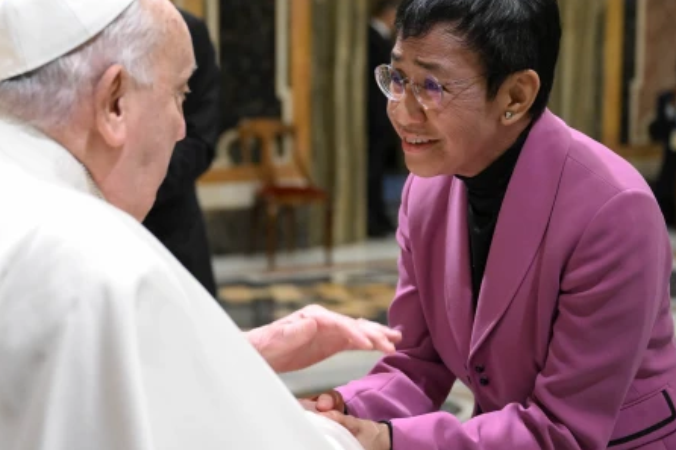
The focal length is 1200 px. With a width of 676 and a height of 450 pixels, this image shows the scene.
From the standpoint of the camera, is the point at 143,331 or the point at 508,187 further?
the point at 508,187

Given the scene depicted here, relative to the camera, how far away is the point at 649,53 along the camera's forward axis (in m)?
11.6

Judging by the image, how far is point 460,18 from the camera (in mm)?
1975

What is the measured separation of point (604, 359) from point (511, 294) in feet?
0.63

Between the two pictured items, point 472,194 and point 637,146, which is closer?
point 472,194

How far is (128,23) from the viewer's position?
1.66 metres

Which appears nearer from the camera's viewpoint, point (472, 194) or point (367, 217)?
point (472, 194)

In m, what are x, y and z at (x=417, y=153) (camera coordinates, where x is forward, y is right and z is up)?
(2.09, 0.14, 0.12)

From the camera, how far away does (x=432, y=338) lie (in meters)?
2.31

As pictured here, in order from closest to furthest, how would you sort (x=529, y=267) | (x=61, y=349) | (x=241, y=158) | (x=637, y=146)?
(x=61, y=349), (x=529, y=267), (x=241, y=158), (x=637, y=146)

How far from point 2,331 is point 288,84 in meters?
8.13

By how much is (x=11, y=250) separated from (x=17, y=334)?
0.35ft

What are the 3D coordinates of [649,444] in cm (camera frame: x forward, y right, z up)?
(209, 54, -38)

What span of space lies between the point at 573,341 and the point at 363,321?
346 millimetres

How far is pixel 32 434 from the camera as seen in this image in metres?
1.47

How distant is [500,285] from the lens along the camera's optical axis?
6.79 feet

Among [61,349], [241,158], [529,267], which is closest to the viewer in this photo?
[61,349]

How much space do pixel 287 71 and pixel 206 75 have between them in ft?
19.1

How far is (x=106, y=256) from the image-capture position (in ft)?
4.89

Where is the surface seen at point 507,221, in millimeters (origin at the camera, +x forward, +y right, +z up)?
(2071, 289, 5)

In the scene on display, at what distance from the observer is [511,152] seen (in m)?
2.13

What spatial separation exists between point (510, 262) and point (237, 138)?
7.39 m

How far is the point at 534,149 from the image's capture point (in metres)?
2.08
